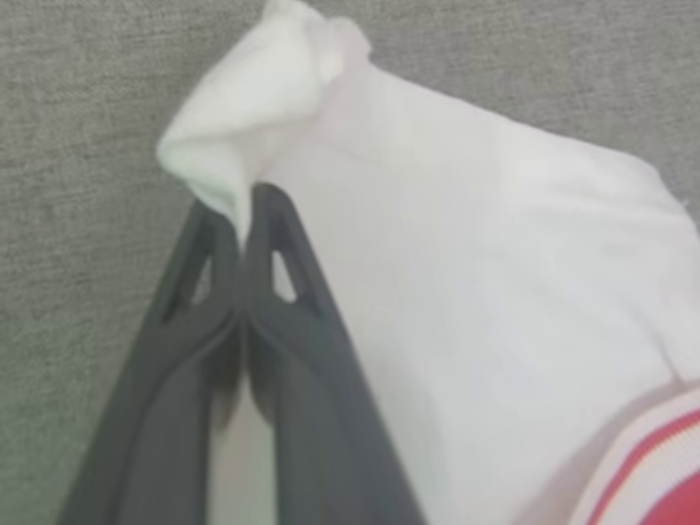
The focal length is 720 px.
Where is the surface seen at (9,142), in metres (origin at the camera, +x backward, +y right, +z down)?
(-0.138, -0.069, -0.024)

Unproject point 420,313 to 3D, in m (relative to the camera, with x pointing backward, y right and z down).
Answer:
(-0.159, 0.015, 0.010)

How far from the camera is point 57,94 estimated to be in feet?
0.466

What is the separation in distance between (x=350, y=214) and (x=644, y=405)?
0.263ft

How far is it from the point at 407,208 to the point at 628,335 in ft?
0.196

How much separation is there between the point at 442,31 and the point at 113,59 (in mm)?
79

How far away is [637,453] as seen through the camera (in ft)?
0.563

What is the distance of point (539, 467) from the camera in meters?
0.164

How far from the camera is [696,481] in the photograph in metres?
0.177

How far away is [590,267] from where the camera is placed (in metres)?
0.173

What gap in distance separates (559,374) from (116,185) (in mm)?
104

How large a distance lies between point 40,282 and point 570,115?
130 mm

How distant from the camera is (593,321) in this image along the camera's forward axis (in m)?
0.172

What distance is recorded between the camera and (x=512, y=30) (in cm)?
17.9

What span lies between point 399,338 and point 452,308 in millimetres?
14

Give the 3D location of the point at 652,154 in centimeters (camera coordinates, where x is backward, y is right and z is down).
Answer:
(-18.8, 7.7, -2.8)

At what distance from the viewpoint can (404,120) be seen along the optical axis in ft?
0.535

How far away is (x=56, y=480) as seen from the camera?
13.8cm
